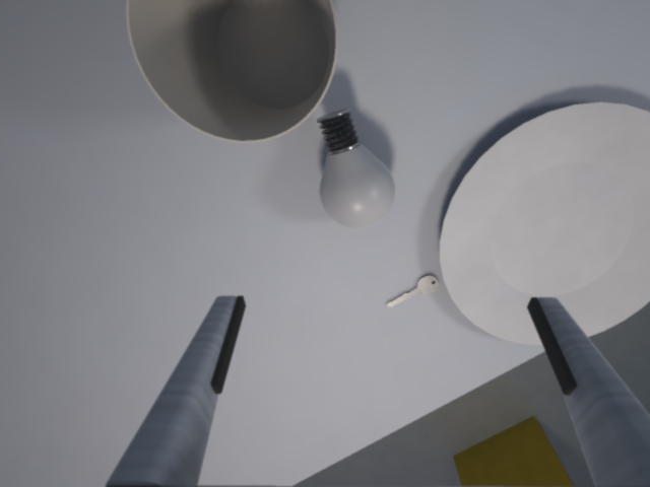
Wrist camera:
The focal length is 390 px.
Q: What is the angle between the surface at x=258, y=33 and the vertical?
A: 90°
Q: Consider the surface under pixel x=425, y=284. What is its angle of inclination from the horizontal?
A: 1°
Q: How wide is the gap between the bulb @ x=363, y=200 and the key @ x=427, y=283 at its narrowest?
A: 84 millimetres
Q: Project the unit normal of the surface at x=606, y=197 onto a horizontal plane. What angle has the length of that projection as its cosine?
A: 90°
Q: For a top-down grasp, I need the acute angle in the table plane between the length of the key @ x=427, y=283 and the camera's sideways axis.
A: 32°
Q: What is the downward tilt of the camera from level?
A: 66°
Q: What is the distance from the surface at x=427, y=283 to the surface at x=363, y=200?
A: 129 millimetres
